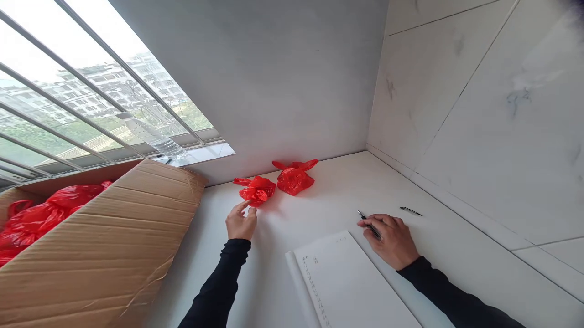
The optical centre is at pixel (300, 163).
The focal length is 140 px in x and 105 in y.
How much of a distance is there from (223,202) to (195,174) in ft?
0.633

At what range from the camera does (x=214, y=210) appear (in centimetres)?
55.9

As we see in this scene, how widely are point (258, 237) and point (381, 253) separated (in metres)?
0.296

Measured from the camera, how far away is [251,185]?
0.479 metres

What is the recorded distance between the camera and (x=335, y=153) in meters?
0.621

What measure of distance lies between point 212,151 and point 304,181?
1.475 ft

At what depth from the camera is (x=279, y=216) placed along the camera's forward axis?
1.494ft

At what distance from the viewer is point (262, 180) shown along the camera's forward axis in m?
0.501

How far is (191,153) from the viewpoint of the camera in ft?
2.024

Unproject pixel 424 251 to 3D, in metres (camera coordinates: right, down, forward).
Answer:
(0.250, 0.236, 0.291)

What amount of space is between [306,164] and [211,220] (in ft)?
1.405

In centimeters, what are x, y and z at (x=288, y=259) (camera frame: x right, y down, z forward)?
(-2.9, 27.8, 31.6)

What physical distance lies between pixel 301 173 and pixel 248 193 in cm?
18.4

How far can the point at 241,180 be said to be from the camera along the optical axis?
21.22 inches

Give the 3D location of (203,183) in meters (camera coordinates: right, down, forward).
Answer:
(-0.364, 0.100, 0.534)

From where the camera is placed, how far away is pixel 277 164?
557 mm

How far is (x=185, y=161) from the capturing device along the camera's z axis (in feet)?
1.888
